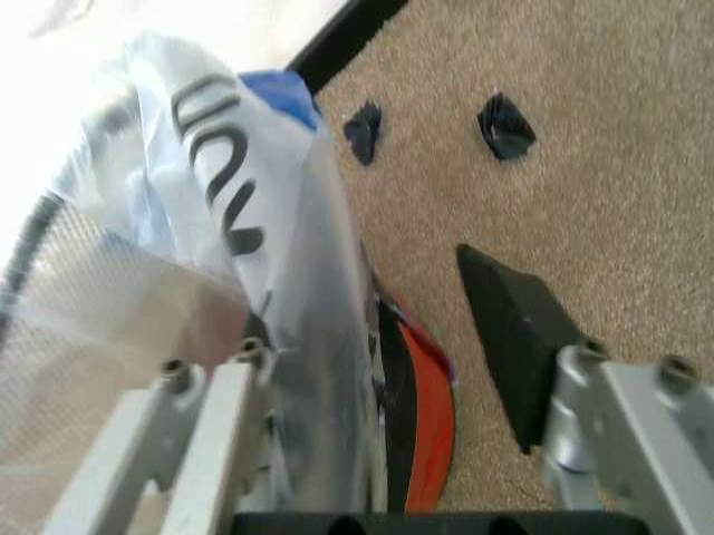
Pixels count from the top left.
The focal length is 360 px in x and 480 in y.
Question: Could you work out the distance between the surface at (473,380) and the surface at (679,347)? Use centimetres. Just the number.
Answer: 14.6

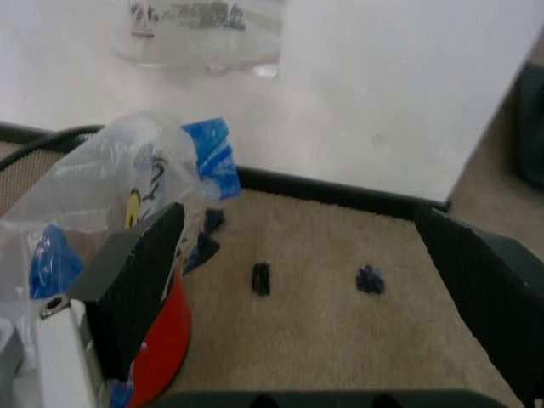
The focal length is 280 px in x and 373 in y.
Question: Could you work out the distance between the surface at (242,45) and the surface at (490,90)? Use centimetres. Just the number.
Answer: 41.7

